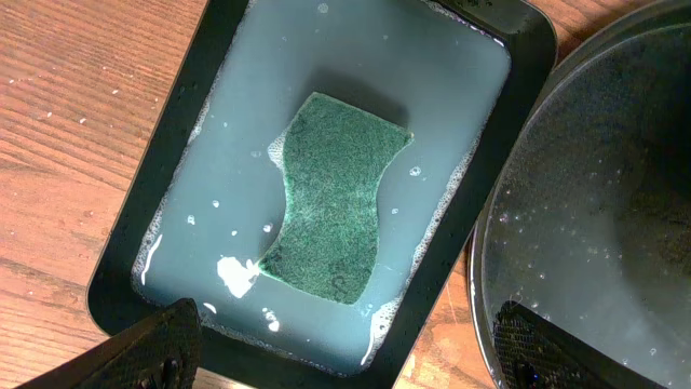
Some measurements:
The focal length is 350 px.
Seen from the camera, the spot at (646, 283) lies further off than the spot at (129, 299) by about 3.7 cm.
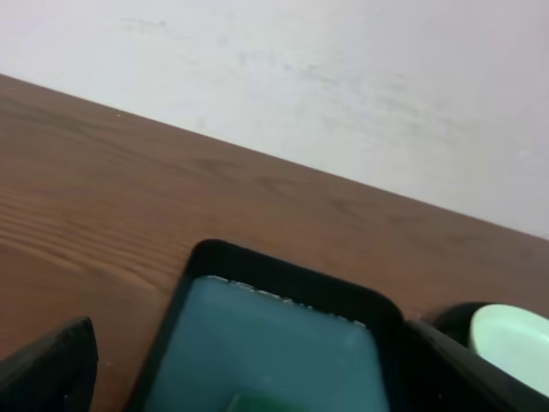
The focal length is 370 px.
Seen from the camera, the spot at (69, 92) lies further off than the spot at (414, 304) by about 11.2 cm.
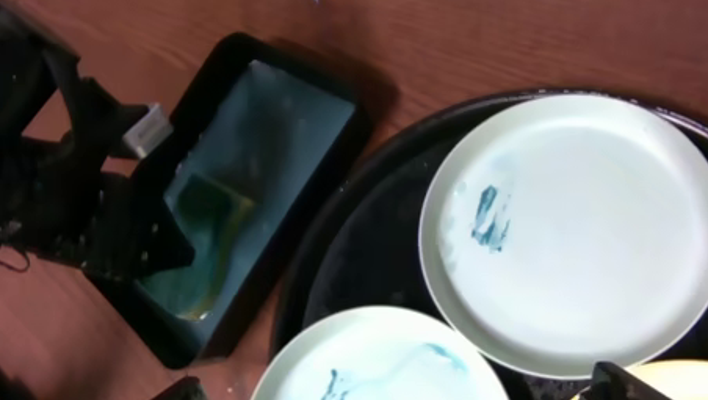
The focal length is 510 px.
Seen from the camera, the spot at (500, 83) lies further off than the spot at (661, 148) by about 8.6 cm.
